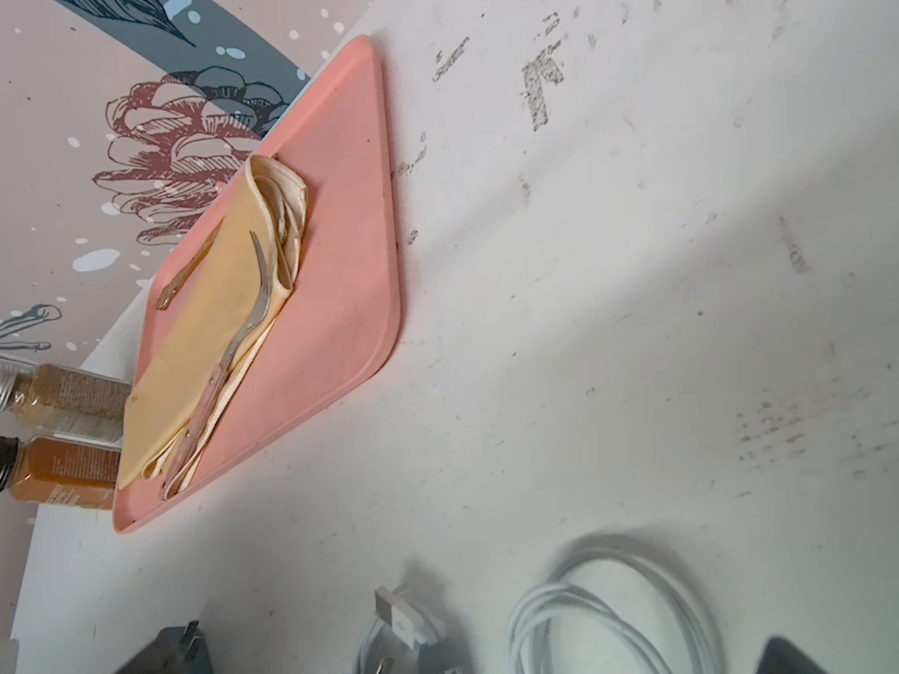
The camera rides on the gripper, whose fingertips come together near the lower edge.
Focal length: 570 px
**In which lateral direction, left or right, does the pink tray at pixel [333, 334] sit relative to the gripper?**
left

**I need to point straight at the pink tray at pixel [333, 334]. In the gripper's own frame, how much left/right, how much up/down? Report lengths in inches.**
left by 3.4; down by 2.7

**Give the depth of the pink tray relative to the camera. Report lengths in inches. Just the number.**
14.2

